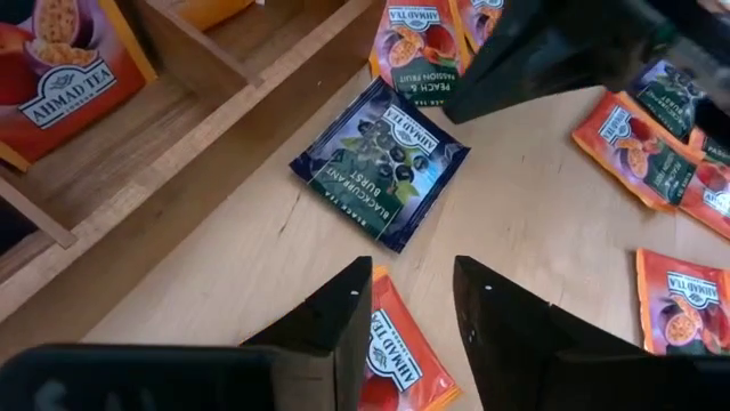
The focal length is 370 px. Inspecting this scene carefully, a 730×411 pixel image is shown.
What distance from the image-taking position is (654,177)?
228 millimetres

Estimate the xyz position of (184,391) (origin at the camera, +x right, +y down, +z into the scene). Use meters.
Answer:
(-0.018, 0.017, 0.035)

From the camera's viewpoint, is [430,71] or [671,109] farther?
[671,109]

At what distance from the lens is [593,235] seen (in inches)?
8.12

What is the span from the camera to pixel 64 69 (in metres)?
0.130

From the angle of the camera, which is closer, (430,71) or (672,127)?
(430,71)

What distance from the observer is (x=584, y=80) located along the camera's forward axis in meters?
0.169

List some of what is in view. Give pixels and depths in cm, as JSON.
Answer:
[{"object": "red-orange sachet", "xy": [395, 355], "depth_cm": 15.3}, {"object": "wooden tray", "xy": [228, 126], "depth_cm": 12.4}, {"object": "dark blackcurrant tea sachet", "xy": [381, 171], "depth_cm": 18.1}]

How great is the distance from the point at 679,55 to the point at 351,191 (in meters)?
0.137

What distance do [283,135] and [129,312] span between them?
0.312 ft

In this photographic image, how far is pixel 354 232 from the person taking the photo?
172mm

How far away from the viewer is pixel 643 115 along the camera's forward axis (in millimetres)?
247

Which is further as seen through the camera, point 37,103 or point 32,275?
point 37,103

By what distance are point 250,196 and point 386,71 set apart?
105 millimetres

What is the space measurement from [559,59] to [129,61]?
0.578 ft

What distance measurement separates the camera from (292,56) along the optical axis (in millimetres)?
139

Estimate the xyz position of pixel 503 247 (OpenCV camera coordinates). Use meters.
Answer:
(0.070, 0.020, 0.189)

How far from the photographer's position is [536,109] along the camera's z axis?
0.230m
